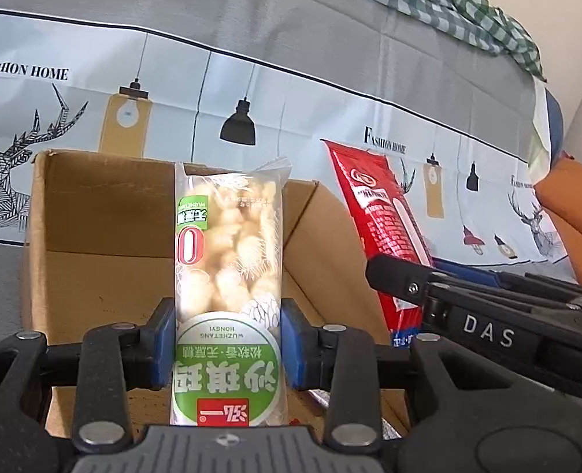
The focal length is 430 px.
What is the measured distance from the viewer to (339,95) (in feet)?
2.22

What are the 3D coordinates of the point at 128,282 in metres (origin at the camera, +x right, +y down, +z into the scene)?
(-0.140, 0.042, 0.354)

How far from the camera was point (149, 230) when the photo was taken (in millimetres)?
372

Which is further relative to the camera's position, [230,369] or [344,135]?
[344,135]

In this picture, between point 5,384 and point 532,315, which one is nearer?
point 5,384

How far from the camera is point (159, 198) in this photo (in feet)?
1.17

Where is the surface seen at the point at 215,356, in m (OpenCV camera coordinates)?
(-0.023, 0.039, 0.133)

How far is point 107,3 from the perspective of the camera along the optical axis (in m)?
0.44

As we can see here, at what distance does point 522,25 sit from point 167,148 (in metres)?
1.18

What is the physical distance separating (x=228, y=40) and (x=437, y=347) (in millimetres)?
551

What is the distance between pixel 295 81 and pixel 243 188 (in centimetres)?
51.8

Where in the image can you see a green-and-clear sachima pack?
(228, 280)

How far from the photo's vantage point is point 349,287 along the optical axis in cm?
40.5

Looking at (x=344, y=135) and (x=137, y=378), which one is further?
(x=344, y=135)

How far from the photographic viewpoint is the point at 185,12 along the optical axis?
1.629 feet

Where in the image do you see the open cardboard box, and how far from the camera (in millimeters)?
[104, 235], 354 millimeters

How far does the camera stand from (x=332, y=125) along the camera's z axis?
683 millimetres

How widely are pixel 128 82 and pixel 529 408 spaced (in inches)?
20.89

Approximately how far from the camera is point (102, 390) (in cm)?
6.9
